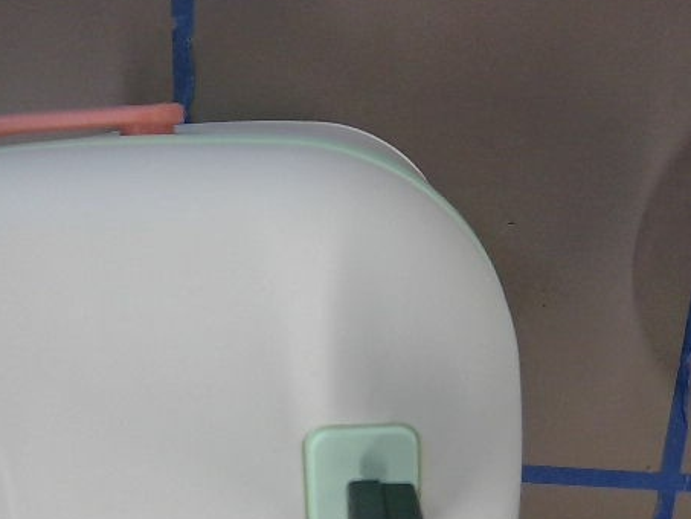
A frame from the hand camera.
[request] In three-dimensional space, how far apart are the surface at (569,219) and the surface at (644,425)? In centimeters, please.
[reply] 11.2
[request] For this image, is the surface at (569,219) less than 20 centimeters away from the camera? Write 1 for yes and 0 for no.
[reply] 0
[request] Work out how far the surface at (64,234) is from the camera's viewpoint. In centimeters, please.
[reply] 15.3
